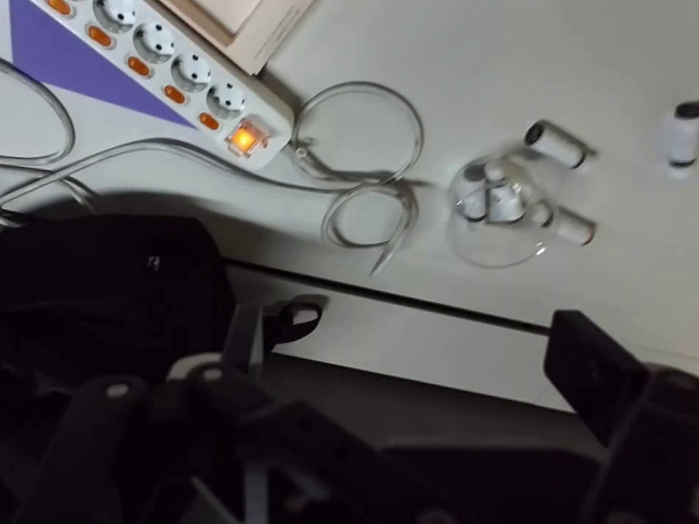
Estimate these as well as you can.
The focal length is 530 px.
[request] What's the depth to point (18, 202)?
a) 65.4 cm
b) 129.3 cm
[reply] a) 65.4 cm
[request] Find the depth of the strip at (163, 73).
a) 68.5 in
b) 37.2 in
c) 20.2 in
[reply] c) 20.2 in
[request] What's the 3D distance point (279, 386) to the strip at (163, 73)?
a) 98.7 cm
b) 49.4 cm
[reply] b) 49.4 cm
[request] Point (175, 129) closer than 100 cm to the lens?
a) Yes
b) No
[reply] a) Yes
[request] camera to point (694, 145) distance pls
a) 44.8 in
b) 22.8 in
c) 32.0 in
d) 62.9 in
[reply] b) 22.8 in
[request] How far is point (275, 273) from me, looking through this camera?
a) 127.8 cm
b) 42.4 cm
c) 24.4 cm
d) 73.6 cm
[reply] d) 73.6 cm
